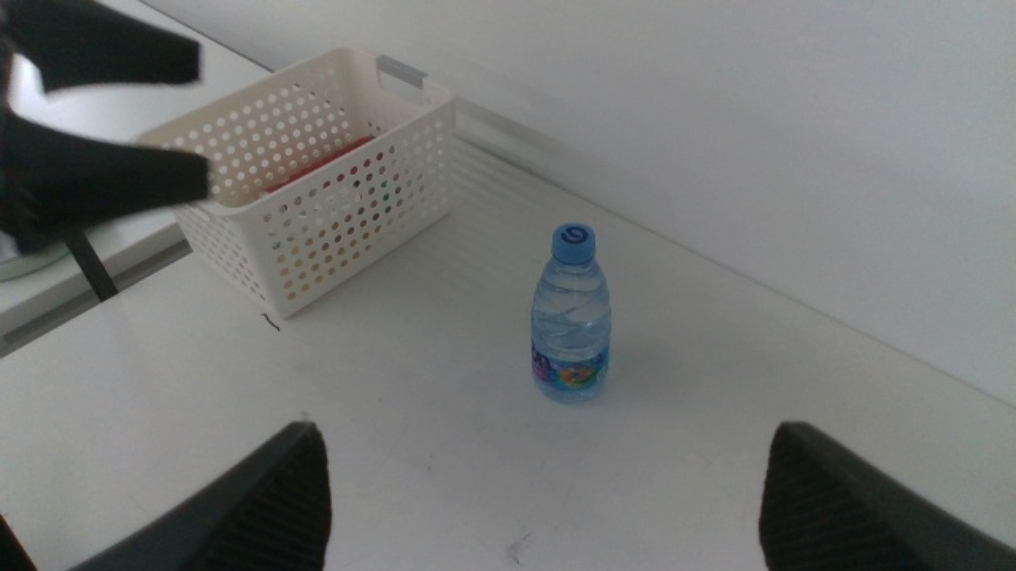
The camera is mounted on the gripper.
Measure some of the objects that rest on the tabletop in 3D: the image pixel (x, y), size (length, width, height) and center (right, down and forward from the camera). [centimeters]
blue plastic water bottle: [570, 310]; [5.4, 4.4, 18.6]; [5.0, 4.4, 55.8] cm

